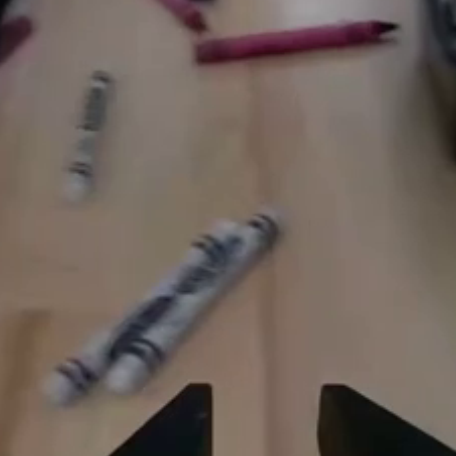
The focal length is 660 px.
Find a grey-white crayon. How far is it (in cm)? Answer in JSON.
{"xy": [79, 372], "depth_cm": 19.2}
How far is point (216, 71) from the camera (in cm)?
29.1
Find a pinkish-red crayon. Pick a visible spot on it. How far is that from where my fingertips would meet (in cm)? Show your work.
Where the fingertips would meet: at (272, 418), depth ≈ 11.0 cm
Pinkish-red crayon: at (362, 33), depth ≈ 28.7 cm
Ahead = object depth - fingertip depth = 28.7 - 11.0 = 17.7 cm
Right of the fingertips ≈ 5.6 cm
Down from the fingertips ≈ -13.9 cm
Distance = √(ahead² + right² + down²) = √(17.7² + 5.6² + (-13.9)²) = 23.2 cm
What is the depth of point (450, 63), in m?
0.192
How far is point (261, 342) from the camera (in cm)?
19.8
